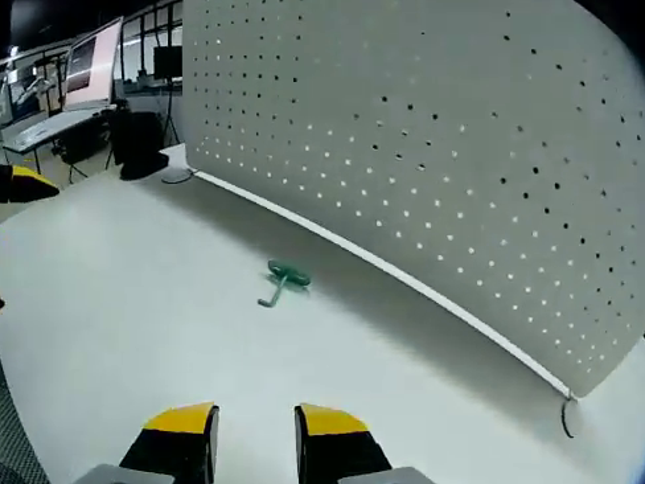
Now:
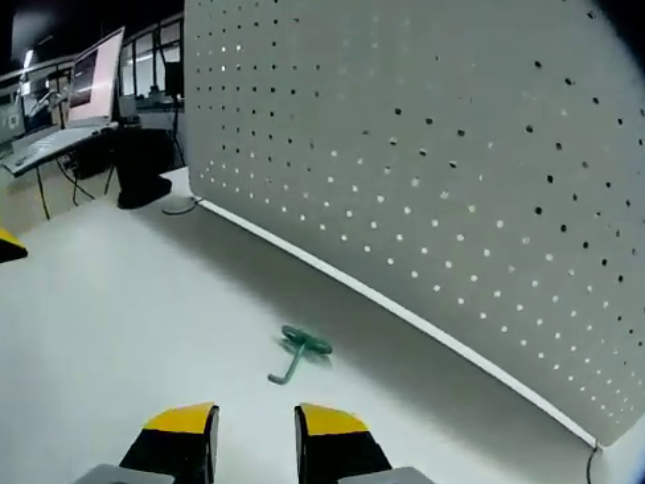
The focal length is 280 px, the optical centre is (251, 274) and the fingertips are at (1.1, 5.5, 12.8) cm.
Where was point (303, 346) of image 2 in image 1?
[285, 278]
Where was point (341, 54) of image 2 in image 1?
[324, 48]
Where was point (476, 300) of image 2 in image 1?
[455, 258]
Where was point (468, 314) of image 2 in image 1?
[446, 268]
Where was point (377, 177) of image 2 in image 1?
[364, 153]
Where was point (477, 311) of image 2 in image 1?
[455, 266]
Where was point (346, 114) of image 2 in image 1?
[328, 98]
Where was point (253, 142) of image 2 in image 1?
[244, 120]
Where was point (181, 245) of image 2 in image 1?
[181, 209]
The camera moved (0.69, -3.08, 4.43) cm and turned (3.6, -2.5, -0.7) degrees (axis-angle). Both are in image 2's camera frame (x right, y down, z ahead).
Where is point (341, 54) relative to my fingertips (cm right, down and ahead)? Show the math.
Same point in image 1: (324, 48)
Lens distortion: too large to triangulate
Depth by eye: about 17.0 cm
Right of the camera: about 7.4 cm
Down from the camera: about -18.2 cm
From the fingertips = (right, down, depth) - fingertips = (7.4, -18.2, 17.0) - (1.1, 5.5, 12.8) = (6.3, -23.7, 4.2) cm
Is that point where the fingertips would close? no
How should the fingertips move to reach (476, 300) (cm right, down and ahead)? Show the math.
Same point in image 1: (455, 258)
Lens distortion: too large to triangulate
Depth by eye: about 18.1 cm
Right of the camera: about 19.1 cm
Down from the camera: about 2.2 cm
From the fingertips = (right, down, depth) - fingertips = (19.1, 2.2, 18.1) - (1.1, 5.5, 12.8) = (18.0, -3.3, 5.3) cm
Is that point where the fingertips would close? no
